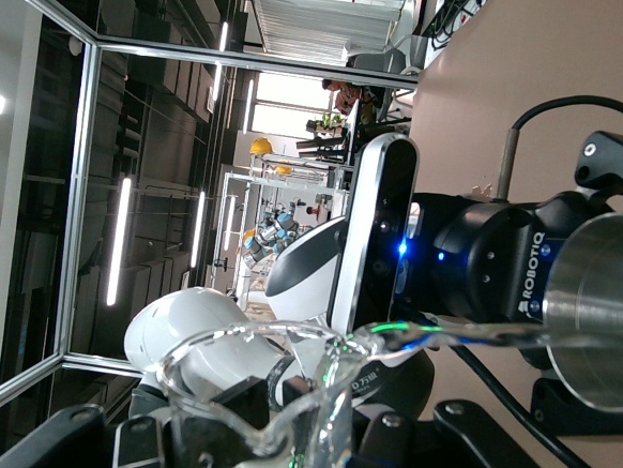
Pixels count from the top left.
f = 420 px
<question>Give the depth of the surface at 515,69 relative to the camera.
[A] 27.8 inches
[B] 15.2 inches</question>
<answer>A</answer>
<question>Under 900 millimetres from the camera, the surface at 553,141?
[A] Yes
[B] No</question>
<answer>A</answer>
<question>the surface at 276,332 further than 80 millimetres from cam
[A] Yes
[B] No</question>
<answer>A</answer>
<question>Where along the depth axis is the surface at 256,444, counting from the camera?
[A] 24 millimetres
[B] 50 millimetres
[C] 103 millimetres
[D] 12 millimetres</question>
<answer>C</answer>
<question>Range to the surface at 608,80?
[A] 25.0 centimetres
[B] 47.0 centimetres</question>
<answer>B</answer>
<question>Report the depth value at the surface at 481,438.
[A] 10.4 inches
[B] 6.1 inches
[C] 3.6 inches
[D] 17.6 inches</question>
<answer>C</answer>
